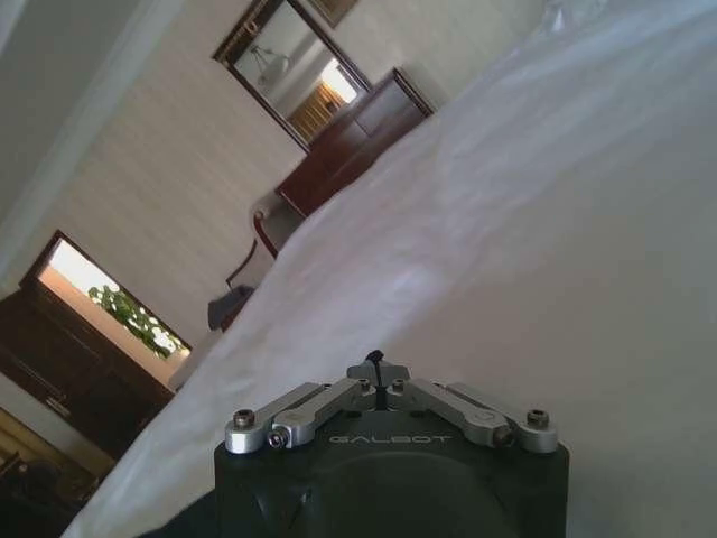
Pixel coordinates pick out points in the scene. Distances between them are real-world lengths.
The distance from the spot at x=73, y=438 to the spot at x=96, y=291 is 143 centimeters.
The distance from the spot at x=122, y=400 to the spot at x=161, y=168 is 242 centimeters.
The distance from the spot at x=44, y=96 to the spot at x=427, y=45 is 270 centimeters.
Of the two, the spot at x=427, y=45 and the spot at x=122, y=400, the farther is the spot at x=122, y=400.
